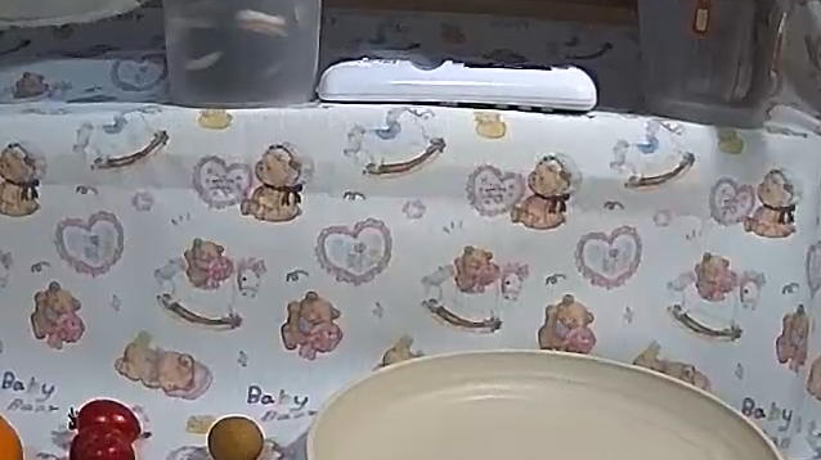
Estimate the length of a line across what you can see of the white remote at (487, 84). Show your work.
Real span ≈ 13.9 cm
Endpoints: (321, 78), (595, 88)
Span in the image = sqrt((595 - 321)^2 + (88 - 78)^2) = 274 px
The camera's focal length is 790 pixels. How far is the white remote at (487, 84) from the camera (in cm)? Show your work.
Distance from the camera = focal length * real span / span in the image = 790 * 13.9 / 274 = 40.1 cm
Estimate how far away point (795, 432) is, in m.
0.359
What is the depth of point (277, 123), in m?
0.372
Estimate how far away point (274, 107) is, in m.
0.380
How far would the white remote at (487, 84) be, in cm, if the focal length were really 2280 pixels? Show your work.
Distance from the camera = focal length * real span / span in the image = 2280 * 13.9 / 274 = 115.7 cm
